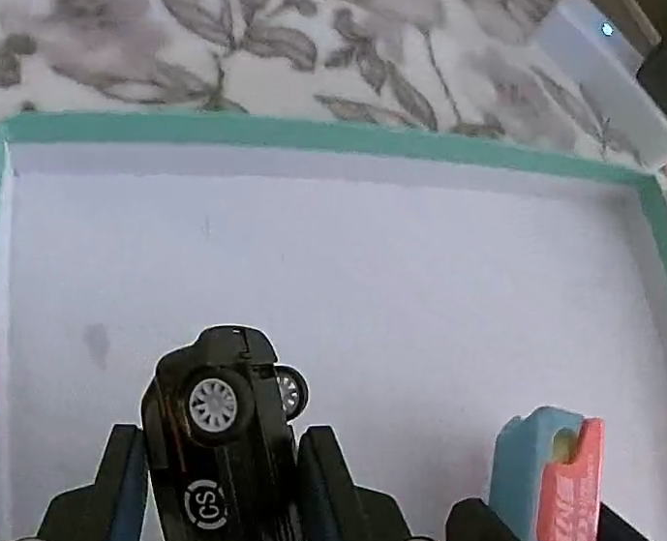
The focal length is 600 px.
[request] Work out how far the surface at (372, 261) is from the camera's viewpoint. Answer in m. Round it. Reply in plain English.
[reply] The camera is 0.22m from the surface at (372, 261).
[request] Compared with the surface at (324, 322), is the surface at (24, 300) farther from the camera? Write 1 for yes and 0 for no.
[reply] 0
[request] Tell me the distance from the viewpoint to the surface at (229, 50). Answer in m. Round it. Reply in plain English.
[reply] 0.24m.
[request] Report the depth value at the surface at (109, 537). Answer in m. Round it. Reply in plain English.
[reply] Estimated at 0.08m.
[request] Verify: the surface at (415, 419) has smaller depth from the camera than the surface at (7, 440). Write 1 for yes and 0 for no.
[reply] 0
[request] What's the length of the vector from the surface at (24, 300) to the surface at (415, 419)? Answer in m. Round it. Reply in plain English.
[reply] Around 0.13m, point to point.
